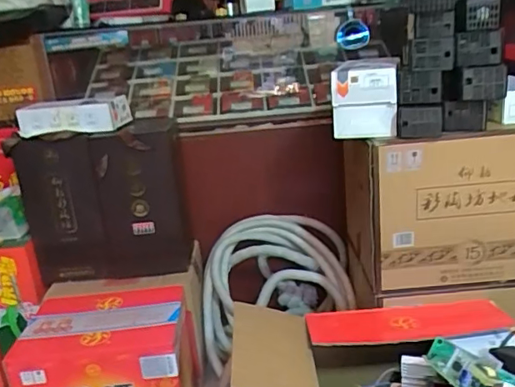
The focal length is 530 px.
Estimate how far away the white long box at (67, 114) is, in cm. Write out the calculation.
Edges: (16, 121), (131, 111)
True span ~ 27.3 cm
Span in the image = sqrt((131 - 16)**2 + (121 - 111)**2) = 115 px
Depth = focal length * true span / span in the image = 530 * 27.3 / 115 = 125.8 cm
